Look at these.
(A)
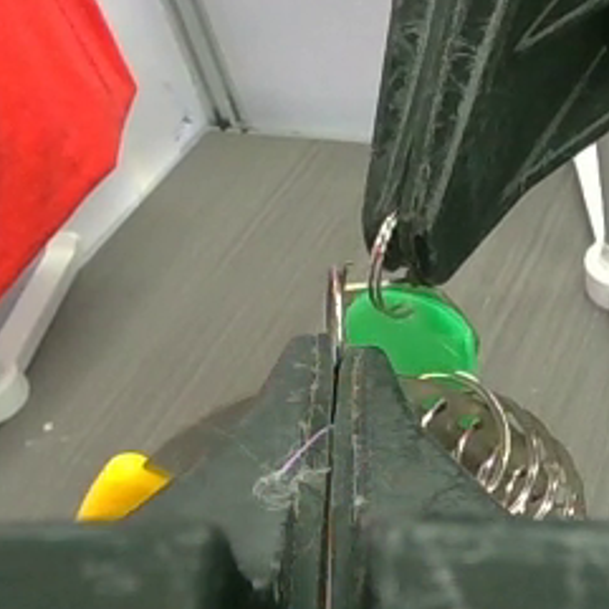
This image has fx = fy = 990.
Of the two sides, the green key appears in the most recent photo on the right.
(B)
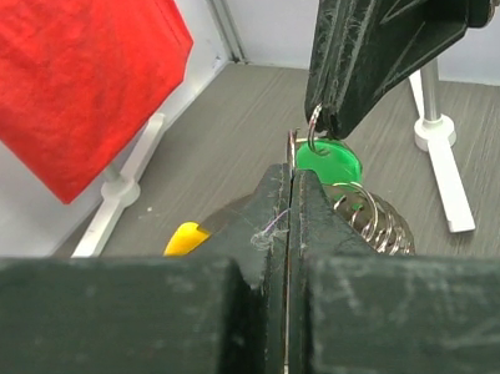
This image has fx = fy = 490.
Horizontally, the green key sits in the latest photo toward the right.
